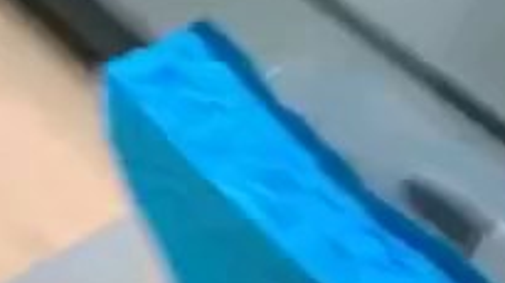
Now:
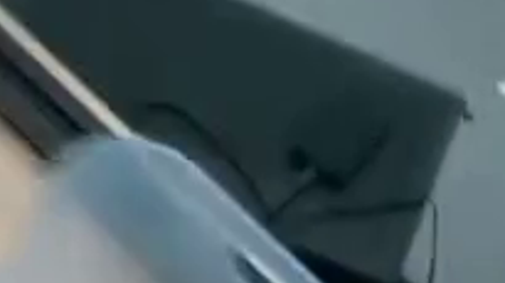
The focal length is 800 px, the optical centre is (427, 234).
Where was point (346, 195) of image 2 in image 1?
out of view
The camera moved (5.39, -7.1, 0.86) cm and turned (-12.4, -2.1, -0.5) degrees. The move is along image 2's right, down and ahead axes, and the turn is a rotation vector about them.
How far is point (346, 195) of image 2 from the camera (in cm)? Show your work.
Same point in image 1: out of view, so can't triangulate
Estimated depth ≈ 73.0 cm
